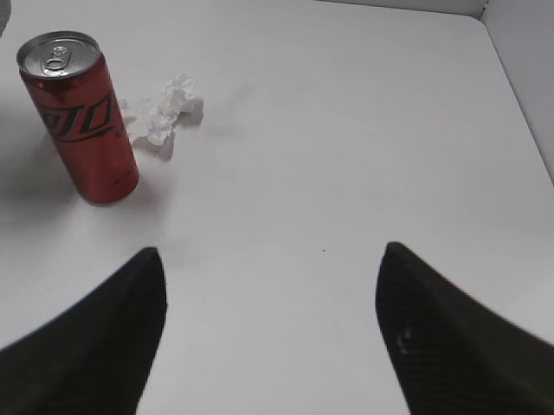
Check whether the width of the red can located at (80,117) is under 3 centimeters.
no
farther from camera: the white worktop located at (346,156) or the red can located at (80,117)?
the white worktop
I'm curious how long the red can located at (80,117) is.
approx. 14.4 centimeters
